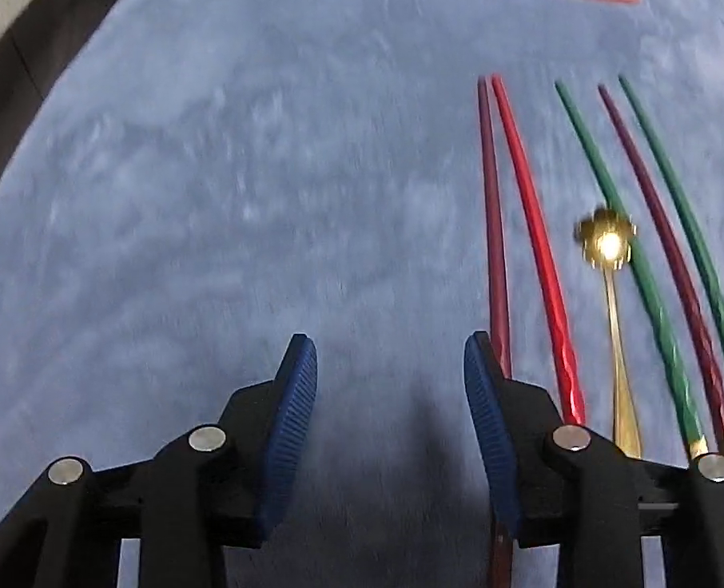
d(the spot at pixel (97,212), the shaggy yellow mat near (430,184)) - no shaggy yellow mat visible
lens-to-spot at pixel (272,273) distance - 19.8 cm
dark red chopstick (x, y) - (495,218)
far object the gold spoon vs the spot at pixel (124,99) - the spot at pixel (124,99)
